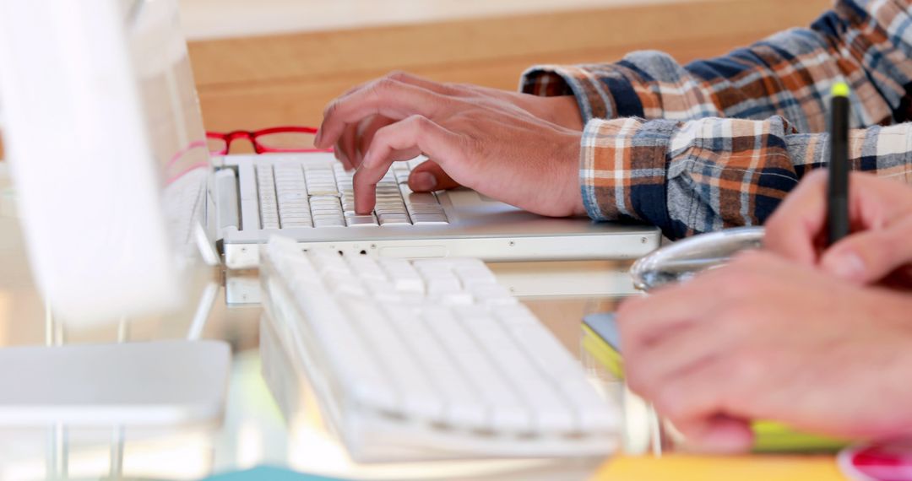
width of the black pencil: 0.4 in
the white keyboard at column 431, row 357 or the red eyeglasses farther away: The red eyeglasses
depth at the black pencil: 34.8 in
